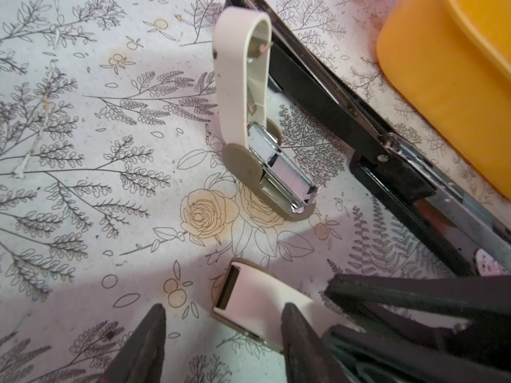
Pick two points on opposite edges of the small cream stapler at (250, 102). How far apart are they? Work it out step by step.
Real span ≈ 10.3 cm
Opposite edges: (224, 10), (282, 216)
Span in the image = √((282 - 224)² + (216 - 10)²) = 214 px
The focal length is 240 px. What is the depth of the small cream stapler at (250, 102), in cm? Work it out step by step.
Distance from the camera = focal length × real span / span in the image = 240 × 10.3 / 214 = 11.6 cm
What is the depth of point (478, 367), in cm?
7.3
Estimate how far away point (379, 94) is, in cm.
22.1
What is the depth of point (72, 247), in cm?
11.0
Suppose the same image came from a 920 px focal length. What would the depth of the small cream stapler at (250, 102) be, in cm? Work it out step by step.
Distance from the camera = focal length × real span / span in the image = 920 × 10.3 / 214 = 44.3 cm
